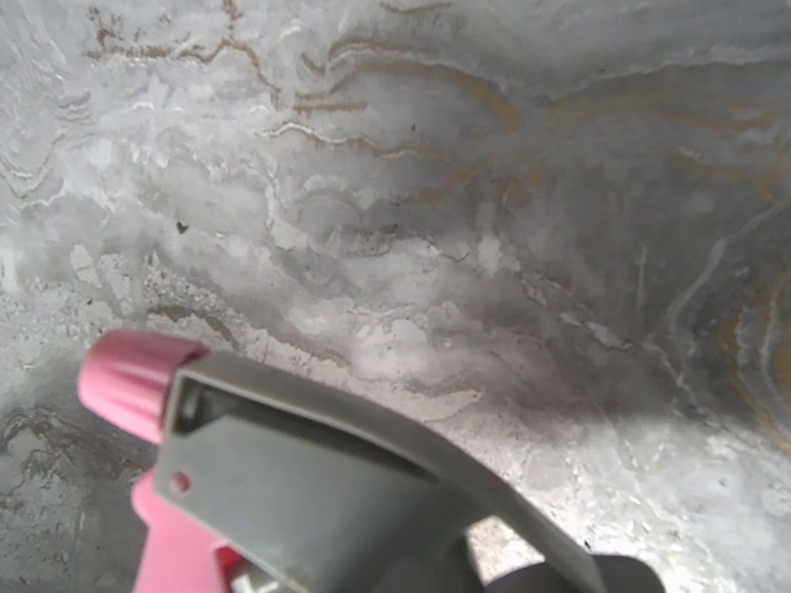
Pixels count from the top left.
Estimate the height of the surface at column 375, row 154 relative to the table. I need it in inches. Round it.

~0 inches

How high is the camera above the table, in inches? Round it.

~5 inches

